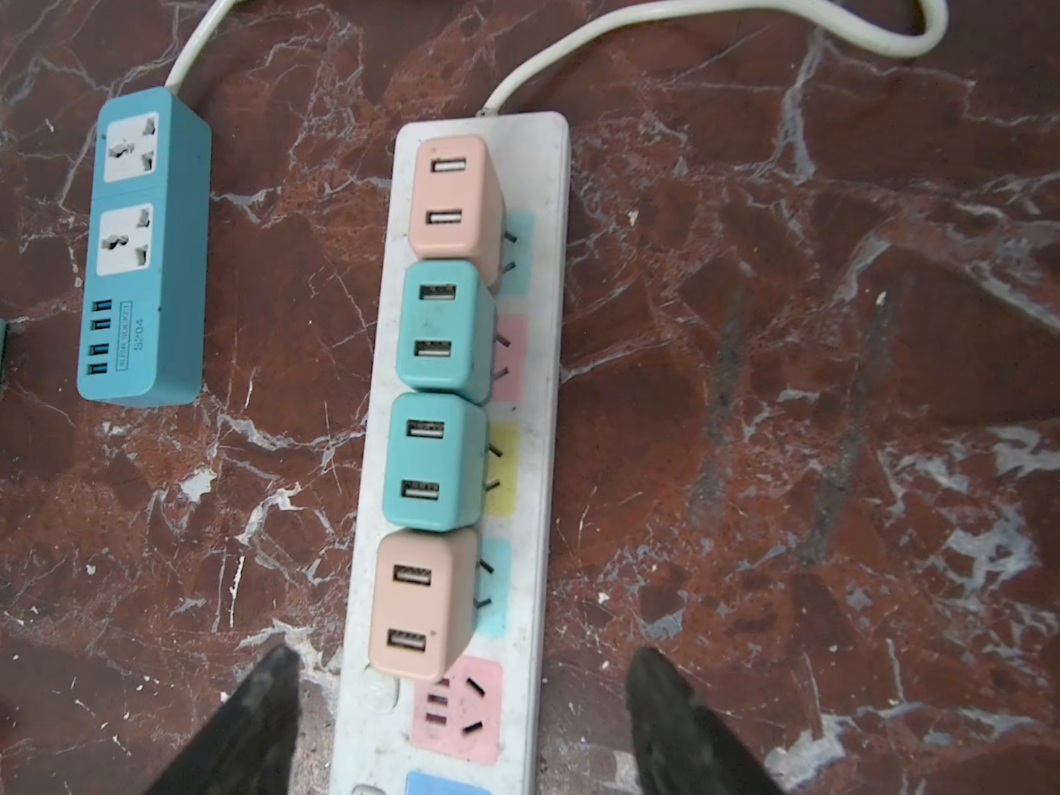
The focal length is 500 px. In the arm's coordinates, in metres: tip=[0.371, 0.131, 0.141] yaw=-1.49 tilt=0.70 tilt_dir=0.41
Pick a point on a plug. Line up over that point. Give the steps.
Plug: at (423, 600)
Going straight down, the gripper lands at: (521, 575)
Offset right in the image ≈ -0.024 m
Offset up in the image ≈ -0.001 m
Image right, in the arm's axes = (cos(yaw), sin(yaw)) = (cos(-1.49), sin(-1.49)) = (0.081, -0.997)
Image up, in the arm's axes = (-sin(yaw), cos(yaw)) = (0.997, 0.081)
Move = offset right × image right + offset up × image up = -0.024 × (0.081, -0.997) + (-0.001) × (0.997, 0.081) = (-0.003, 0.024) m
Target = tip + move = (0.371, 0.131) + (-0.003, 0.024) = (0.368, 0.155) m
Distance to move = √((-0.003)² + 0.024²) = 0.024 m
Lined up before the move (within 0.02 m)? 0.024 ≥ 0.02, so no
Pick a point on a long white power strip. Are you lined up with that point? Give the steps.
Long white power strip: at (393, 743)
Going straight down, the gripper lands at: (521, 575)
Offset right in the image ≈ -0.051 m
Offset up in the image ≈ -0.060 m
Image right, in the arm's axes = (cos(yaw), sin(yaw)) = (cos(-1.49), sin(-1.49)) = (0.081, -0.997)
Image up, in the arm's axes = (-sin(yaw), cos(yaw)) = (0.997, 0.081)
Move = offset right × image right + offset up × image up = -0.051 × (0.081, -0.997) + (-0.060) × (0.997, 0.081) = (-0.064, 0.046) m
Target = tip + move = (0.371, 0.131) + (-0.064, 0.046) = (0.307, 0.177) m
Distance to move = √((-0.064)² + 0.046²) = 0.079 m
Lined up (within 0.02 m)? 0.079 ≥ 0.02, so no
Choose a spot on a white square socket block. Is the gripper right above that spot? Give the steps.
White square socket block: at (131, 159)
Going straight down, the gripper lands at: (521, 575)
Offset right in the image ≈ -0.202 m
Offset up in the image ≈ 0.195 m
Image right, in the arm's axes = (cos(yaw), sin(yaw)) = (cos(-1.49), sin(-1.49)) = (0.081, -0.997)
Image up, in the arm's axes = (-sin(yaw), cos(yaw)) = (0.997, 0.081)
Move = offset right × image right + offset up × image up = -0.202 × (0.081, -0.997) + 0.195 × (0.997, 0.081) = (0.178, 0.217) m
Target = tip + move = (0.371, 0.131) + (0.178, 0.217) = (0.549, 0.348) m
Distance to move = √(0.178² + 0.217²) = 0.281 m
Lined up (within 0.02 m)? 0.281 ≥ 0.02, so no
